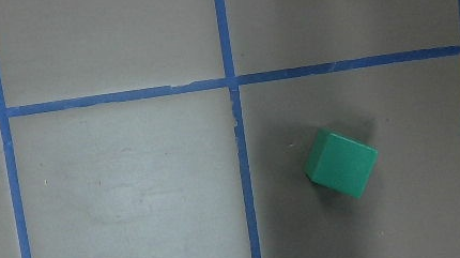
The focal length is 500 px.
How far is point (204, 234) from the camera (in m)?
0.529
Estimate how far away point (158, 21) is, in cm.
50.2
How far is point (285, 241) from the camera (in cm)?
53.1
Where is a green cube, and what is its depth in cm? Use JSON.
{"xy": [339, 165], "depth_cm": 46.4}
